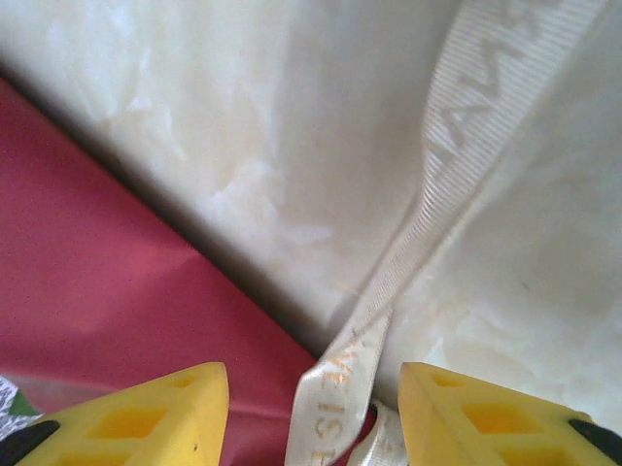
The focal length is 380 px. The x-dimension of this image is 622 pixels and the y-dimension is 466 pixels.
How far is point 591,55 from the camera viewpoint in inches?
2.60

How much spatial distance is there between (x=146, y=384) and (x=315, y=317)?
80mm

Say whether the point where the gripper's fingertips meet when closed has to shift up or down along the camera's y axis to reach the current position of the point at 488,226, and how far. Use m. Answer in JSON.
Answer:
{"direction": "up", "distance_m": 0.038}

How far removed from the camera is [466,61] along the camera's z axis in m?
0.08

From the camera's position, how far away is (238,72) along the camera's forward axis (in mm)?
102

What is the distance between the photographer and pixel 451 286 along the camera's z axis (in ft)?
0.36

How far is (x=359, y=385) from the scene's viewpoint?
0.12m

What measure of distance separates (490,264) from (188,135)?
100 mm

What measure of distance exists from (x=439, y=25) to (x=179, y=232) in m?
0.12

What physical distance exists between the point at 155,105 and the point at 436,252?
10.0 cm

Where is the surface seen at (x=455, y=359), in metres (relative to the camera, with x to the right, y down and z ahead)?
(0.048, 0.041, 0.126)

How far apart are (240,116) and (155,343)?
9.3 cm

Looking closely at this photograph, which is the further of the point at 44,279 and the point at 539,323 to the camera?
the point at 44,279

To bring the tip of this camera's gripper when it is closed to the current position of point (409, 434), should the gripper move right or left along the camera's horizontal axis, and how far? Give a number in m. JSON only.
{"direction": "right", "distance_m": 0.022}

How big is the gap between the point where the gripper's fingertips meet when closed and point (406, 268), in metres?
0.04

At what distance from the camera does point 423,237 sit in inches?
4.09

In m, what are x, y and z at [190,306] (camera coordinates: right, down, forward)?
(-0.046, 0.026, 0.146)

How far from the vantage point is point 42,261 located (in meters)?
0.14

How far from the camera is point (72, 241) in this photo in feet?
0.47

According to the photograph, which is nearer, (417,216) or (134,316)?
(417,216)

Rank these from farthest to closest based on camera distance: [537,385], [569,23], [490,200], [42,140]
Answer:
[42,140], [537,385], [490,200], [569,23]

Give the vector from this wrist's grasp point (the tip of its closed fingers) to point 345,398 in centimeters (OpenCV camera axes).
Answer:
(1.0, 1.7, 3.0)

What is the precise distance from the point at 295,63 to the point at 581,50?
0.192 ft

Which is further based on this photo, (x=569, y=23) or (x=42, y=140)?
(x=42, y=140)

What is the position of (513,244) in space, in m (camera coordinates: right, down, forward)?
(0.049, 0.002, 0.093)

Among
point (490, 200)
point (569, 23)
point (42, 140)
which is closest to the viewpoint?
point (569, 23)

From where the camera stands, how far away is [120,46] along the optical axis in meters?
0.12
